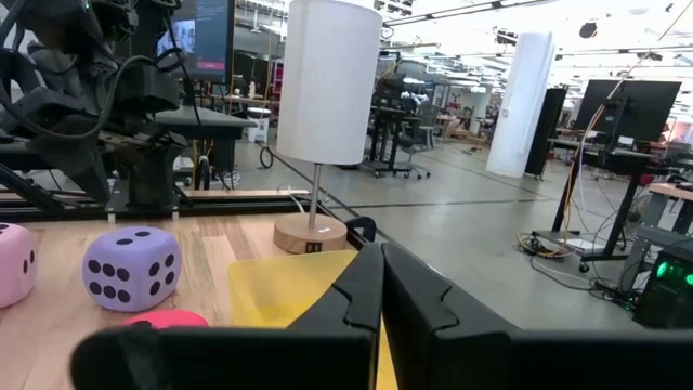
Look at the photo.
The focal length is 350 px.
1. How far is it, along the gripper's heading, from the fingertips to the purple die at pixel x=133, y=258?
25.4 cm
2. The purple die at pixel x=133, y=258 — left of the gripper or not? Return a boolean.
true
